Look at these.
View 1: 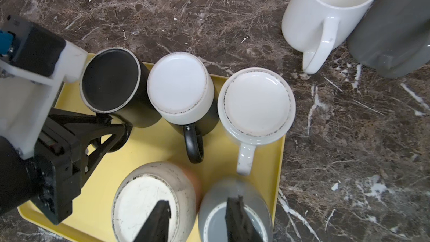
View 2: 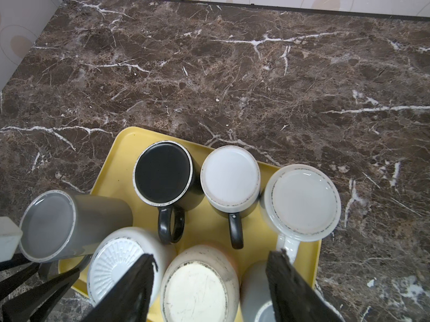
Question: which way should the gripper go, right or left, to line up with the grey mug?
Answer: left

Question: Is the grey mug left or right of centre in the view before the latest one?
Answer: right

